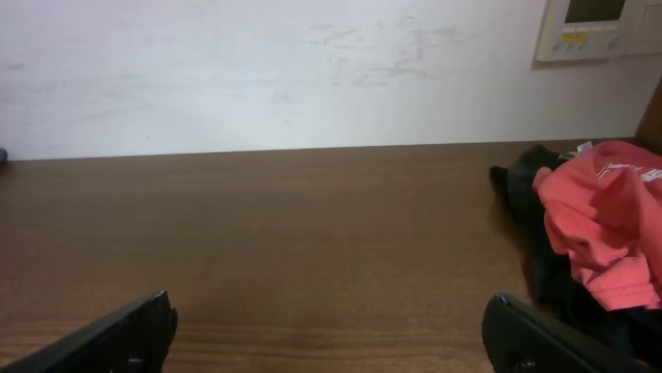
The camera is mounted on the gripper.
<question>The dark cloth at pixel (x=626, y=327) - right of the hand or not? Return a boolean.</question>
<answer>true</answer>
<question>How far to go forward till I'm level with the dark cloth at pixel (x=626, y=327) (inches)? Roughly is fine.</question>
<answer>About 5 inches, forward only.</answer>
